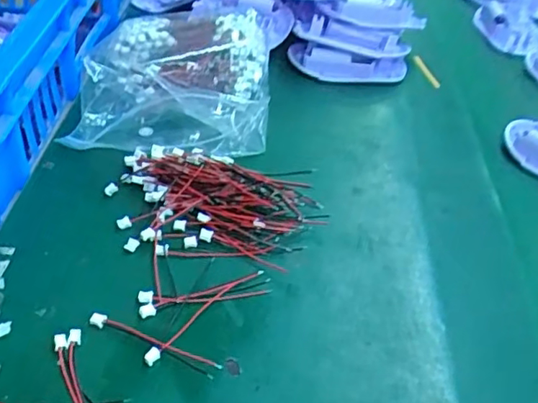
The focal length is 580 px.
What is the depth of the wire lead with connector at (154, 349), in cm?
28.1
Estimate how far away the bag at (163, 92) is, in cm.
43.1
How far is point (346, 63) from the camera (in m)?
0.461
